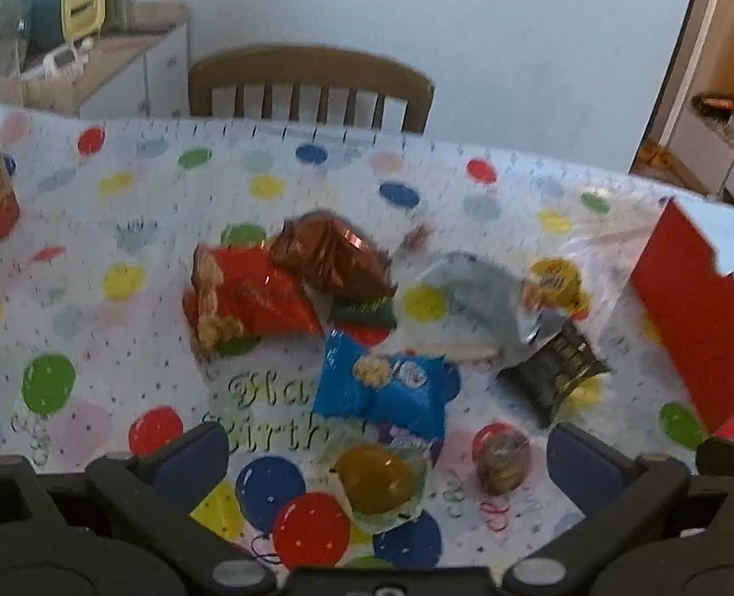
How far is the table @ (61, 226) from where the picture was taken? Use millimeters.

About 425 millimeters

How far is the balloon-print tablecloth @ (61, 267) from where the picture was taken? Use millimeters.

About 381 millimeters

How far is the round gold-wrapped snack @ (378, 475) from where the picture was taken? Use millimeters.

About 254 millimeters

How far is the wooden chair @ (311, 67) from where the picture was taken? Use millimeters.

About 826 millimeters

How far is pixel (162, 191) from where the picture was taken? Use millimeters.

About 489 millimeters

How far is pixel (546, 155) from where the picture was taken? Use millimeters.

About 1306 millimeters

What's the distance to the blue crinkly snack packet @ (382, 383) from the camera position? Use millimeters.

About 303 millimeters

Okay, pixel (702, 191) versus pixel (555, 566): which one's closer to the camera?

Pixel (555, 566)

